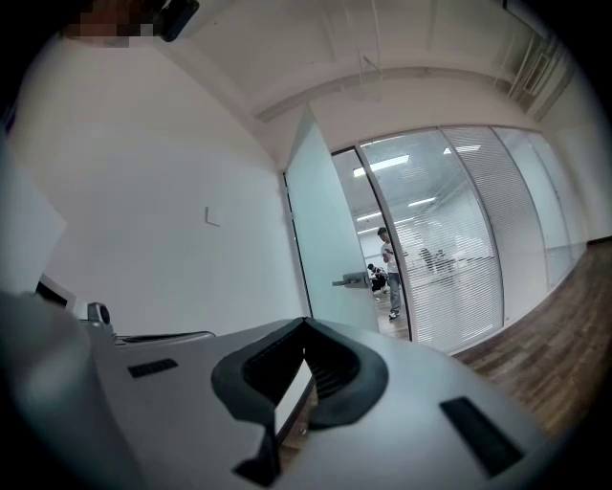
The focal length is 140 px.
the spot at pixel (276,257) camera range ... 1.17 metres.
the spot at pixel (414,218) depth estimate ... 1.13 metres.
the spot at pixel (336,284)-to-spot at pixel (399,140) depth gap ... 0.50 metres.
estimated depth of the spot at pixel (423,282) ... 1.05 metres.
real distance the spot at pixel (433,217) to the spot at pixel (336,284) ... 1.17 metres.
closest to lens, the spot at pixel (433,217) or the spot at pixel (341,233) ... The spot at pixel (341,233).
